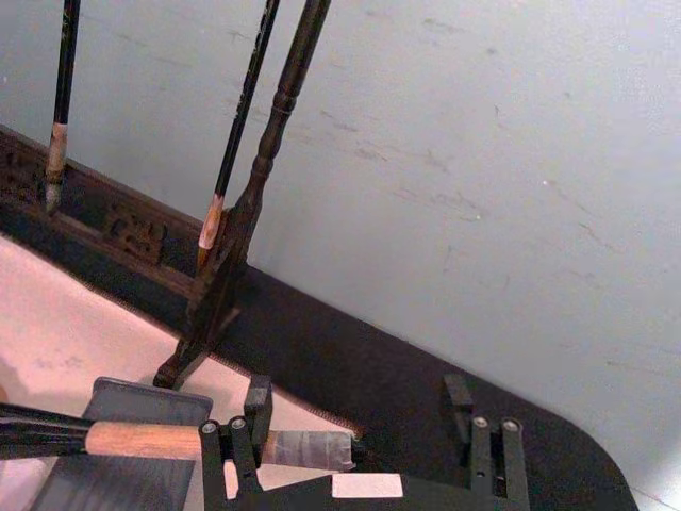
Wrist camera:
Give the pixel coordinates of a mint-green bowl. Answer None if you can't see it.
None

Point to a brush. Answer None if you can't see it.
(143, 441)

